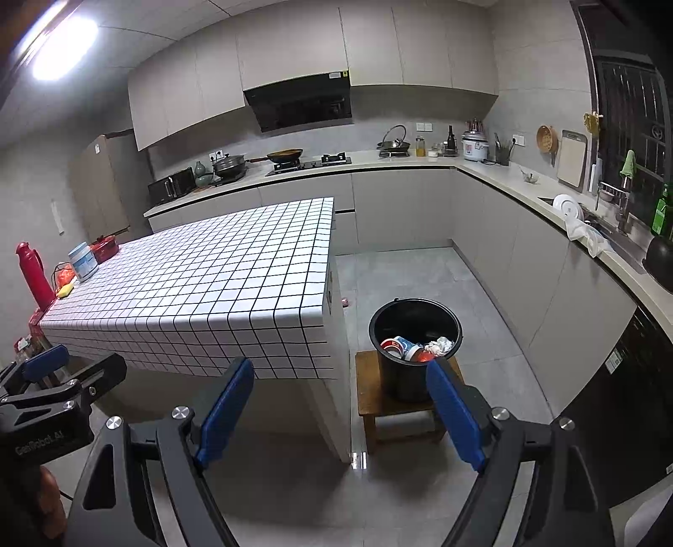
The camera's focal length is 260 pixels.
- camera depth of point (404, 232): 221 cm.
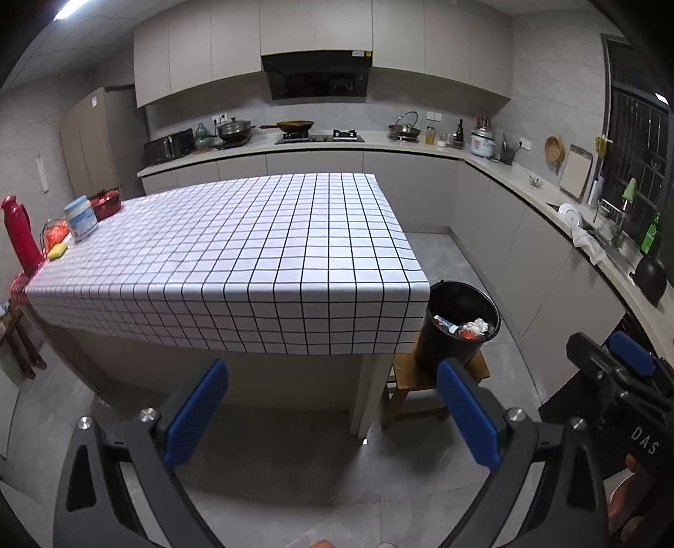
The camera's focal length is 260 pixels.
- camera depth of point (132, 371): 101 cm.
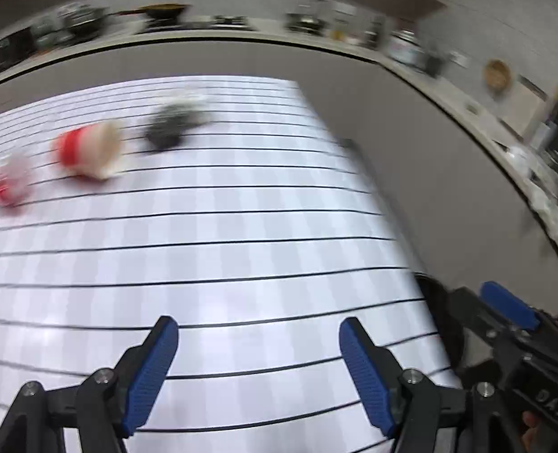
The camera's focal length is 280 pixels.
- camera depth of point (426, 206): 139 cm.
